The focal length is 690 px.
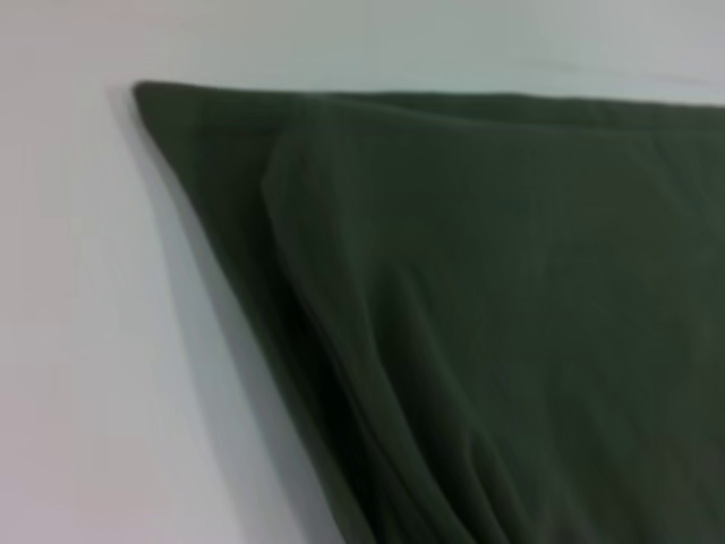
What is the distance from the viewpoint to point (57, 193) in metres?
0.230

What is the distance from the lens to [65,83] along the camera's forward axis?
0.833ft

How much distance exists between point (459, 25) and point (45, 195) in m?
0.247

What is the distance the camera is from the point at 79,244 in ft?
0.734

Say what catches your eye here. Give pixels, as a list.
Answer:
- shirt (510, 319)

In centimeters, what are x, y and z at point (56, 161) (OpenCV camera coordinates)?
(-10.1, -3.9, 23.6)

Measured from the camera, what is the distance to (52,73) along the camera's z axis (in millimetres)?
254

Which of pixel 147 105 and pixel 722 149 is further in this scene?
pixel 722 149

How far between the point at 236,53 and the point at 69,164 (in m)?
0.096

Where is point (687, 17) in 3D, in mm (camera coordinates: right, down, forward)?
(243, -189, 510)

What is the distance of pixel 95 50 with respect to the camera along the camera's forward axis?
0.879 ft

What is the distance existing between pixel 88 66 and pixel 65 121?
0.030 meters

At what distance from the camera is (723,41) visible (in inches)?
20.10

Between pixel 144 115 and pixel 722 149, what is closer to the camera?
pixel 144 115

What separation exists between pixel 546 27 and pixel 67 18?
275 millimetres

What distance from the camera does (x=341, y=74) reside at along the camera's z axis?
31.9cm

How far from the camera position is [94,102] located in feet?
0.837
